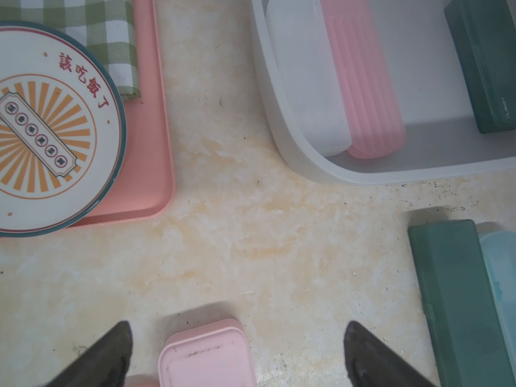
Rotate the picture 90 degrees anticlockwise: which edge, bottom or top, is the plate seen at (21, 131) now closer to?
Bottom.
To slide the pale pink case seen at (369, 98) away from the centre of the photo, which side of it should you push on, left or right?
Left.
